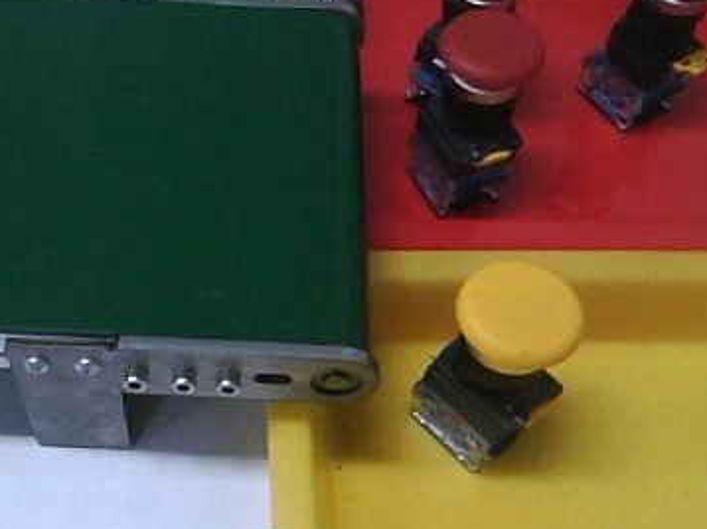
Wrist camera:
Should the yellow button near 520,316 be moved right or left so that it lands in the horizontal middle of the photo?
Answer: left
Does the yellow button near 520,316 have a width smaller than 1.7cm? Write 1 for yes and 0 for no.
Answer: 0
